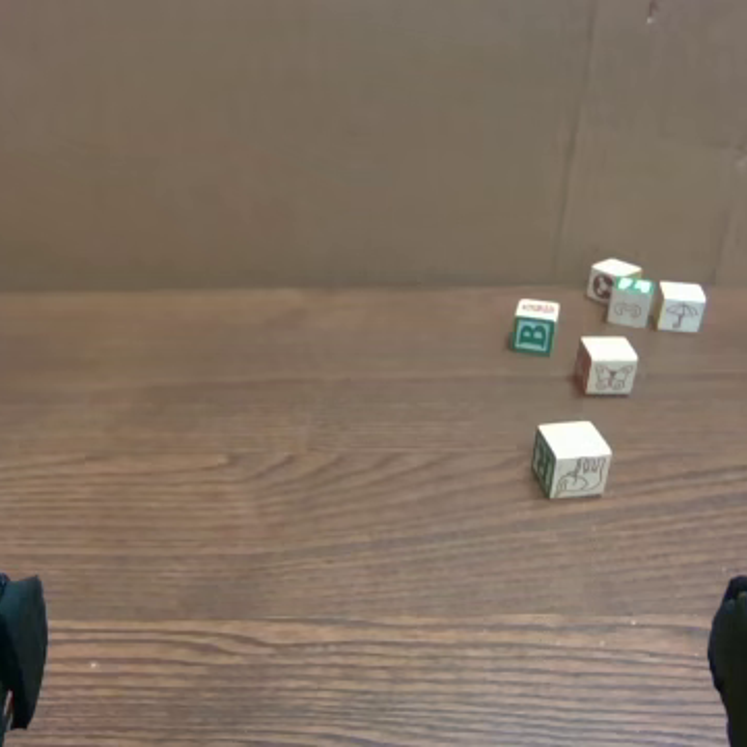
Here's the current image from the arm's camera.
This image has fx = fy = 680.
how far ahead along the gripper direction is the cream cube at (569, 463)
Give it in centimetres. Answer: Roughly 22 cm
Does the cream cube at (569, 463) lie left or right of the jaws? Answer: Right
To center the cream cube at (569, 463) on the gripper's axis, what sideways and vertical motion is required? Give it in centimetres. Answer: 11 cm to the right, 12 cm down
